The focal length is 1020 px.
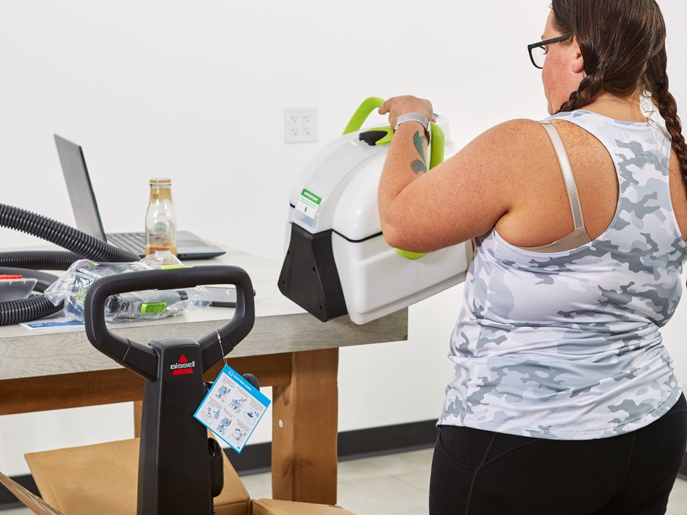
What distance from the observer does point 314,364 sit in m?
1.60

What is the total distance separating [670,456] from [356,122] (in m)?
0.66

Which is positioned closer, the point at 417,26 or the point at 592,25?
the point at 592,25

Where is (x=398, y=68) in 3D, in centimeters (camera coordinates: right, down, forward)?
(18, -64, 342)

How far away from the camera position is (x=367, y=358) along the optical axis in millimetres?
3490

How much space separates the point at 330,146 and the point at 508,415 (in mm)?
457

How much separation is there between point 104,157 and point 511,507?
2109 mm

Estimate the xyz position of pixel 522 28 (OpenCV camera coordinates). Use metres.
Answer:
(0.64, -0.82, 3.62)

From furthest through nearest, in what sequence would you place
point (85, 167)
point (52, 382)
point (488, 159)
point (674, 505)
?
point (674, 505)
point (85, 167)
point (52, 382)
point (488, 159)

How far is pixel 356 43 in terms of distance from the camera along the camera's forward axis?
3.34m

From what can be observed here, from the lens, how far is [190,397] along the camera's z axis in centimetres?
117

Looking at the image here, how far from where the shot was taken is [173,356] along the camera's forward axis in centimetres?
116

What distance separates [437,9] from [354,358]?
1.22 metres

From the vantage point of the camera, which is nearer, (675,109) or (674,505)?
(675,109)

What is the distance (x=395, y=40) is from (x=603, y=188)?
2273 mm

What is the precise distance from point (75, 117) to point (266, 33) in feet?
2.15

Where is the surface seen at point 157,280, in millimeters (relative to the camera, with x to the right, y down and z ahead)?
(-208, 25, 1141)

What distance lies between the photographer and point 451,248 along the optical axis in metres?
1.47

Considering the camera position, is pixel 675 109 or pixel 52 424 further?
pixel 52 424

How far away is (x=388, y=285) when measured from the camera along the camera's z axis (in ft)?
4.74

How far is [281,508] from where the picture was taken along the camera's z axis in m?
1.39

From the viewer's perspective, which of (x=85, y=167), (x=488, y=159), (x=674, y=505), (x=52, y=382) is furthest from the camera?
(x=674, y=505)

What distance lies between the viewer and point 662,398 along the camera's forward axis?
4.37 ft
